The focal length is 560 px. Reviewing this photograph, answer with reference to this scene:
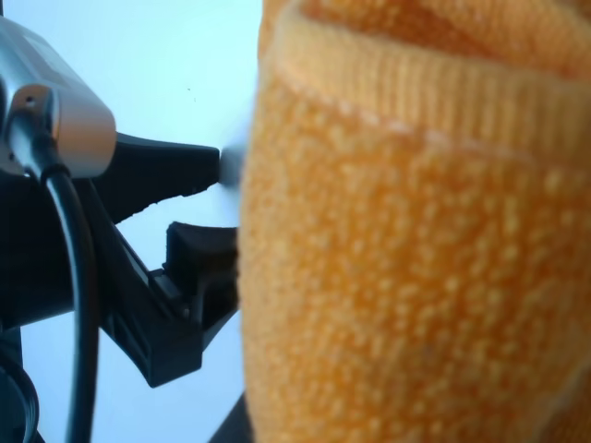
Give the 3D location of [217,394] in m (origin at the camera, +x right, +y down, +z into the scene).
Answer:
(-0.048, 0.102, 0.336)

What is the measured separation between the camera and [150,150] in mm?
255

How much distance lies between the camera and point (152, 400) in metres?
0.405

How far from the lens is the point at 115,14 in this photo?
33.6 centimetres

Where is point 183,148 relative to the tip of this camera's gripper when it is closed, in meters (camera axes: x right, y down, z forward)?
(-0.057, -0.065, 0.148)

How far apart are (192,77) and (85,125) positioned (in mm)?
117

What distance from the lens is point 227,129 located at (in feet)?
0.905

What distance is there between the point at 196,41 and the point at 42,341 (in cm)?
42.7

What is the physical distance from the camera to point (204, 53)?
0.279 metres

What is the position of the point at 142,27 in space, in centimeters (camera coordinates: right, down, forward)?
(-8.7, -10.9, 31.7)

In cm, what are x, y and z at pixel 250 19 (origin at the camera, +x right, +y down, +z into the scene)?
(-2.1, -8.9, 24.8)

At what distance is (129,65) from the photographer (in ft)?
1.101

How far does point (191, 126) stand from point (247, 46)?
6.4 centimetres

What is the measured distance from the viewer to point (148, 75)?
1.058ft

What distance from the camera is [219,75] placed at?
10.75 inches

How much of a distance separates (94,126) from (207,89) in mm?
106

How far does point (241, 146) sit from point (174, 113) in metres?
0.061

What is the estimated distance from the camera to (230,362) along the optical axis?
31.8 centimetres

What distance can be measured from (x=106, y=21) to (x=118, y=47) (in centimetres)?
2.0
